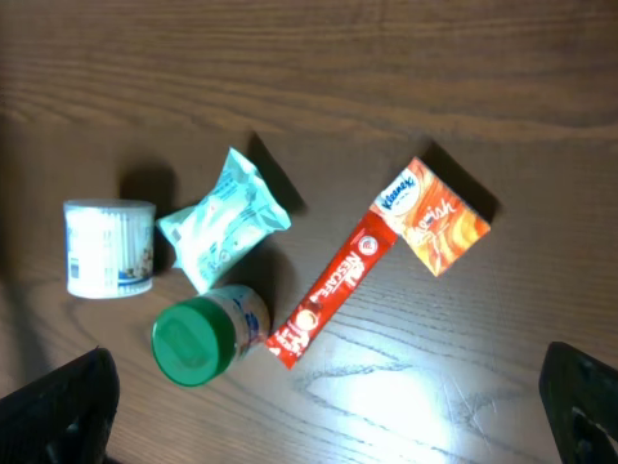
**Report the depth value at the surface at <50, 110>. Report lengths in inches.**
19

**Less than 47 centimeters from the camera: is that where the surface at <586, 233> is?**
yes

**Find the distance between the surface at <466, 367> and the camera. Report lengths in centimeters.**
32

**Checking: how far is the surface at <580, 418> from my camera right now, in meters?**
0.08

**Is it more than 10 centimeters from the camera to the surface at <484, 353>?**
yes

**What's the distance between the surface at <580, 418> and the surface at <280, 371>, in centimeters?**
33

